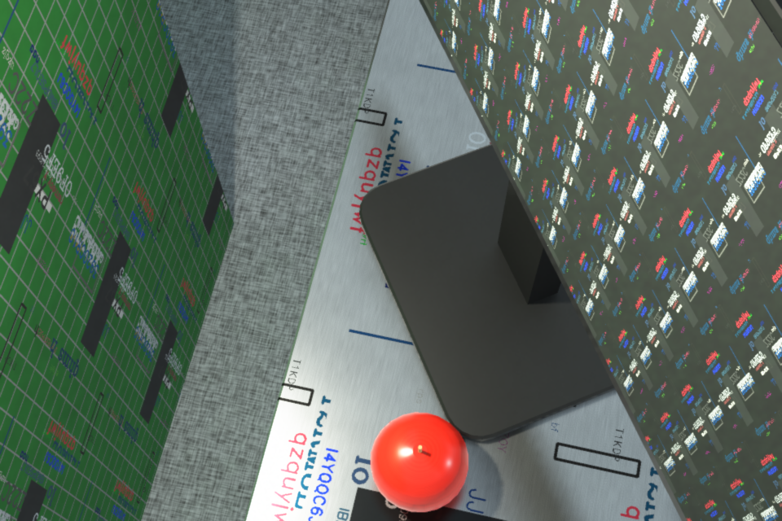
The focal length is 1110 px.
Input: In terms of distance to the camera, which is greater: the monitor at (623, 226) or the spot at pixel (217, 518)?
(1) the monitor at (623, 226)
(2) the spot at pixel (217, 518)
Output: 2
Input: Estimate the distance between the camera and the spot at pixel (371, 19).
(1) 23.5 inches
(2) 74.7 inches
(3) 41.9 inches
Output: 2
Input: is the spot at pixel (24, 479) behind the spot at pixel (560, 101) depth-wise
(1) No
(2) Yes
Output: 2
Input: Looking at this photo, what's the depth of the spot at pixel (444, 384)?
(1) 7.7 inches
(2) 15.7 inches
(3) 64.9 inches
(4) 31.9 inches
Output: 4
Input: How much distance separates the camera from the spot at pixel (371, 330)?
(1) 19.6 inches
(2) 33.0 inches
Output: 2
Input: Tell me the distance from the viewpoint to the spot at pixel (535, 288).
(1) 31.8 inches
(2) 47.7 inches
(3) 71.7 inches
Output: 1
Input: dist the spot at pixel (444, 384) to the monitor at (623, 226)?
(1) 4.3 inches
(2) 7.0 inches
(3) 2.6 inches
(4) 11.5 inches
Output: 4
